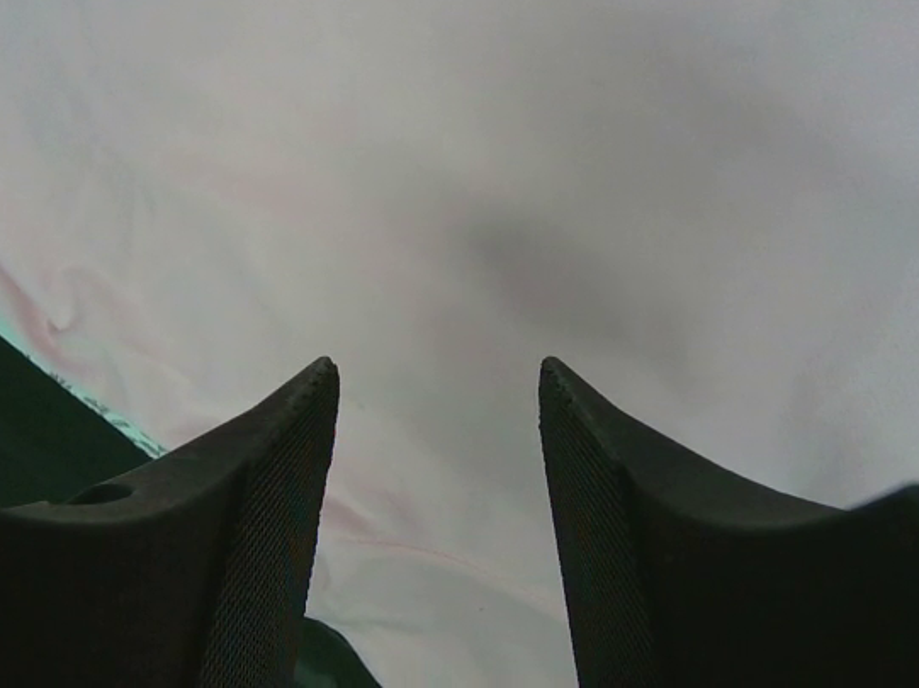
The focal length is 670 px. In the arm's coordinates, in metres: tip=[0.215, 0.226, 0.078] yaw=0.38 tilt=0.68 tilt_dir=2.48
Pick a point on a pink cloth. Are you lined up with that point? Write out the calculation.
Pink cloth: pixel (435, 131)
Going straight down, the gripper lands at: (518, 292)
Gap right in the picture: about -0.027 m
Gap up in the picture: about 0.048 m
Picture right, in the arm's axes = (cos(yaw), sin(yaw)) = (cos(0.38), sin(0.38)) = (0.929, 0.371)
Picture up, in the arm's axes = (-sin(yaw), cos(yaw)) = (-0.371, 0.929)
Move = gap right * picture right + gap up * picture up = -0.027 * (0.929, 0.371) + 0.048 * (-0.371, 0.929) = (-0.043, 0.035) m
Target = tip + move = (0.215, 0.226) + (-0.043, 0.035) = (0.172, 0.261) m
Distance to move = sqrt((-0.043)^2 + 0.035^2) = 0.055 m
Lined up (within 0.02 m)? 0.055 >= 0.02, so no
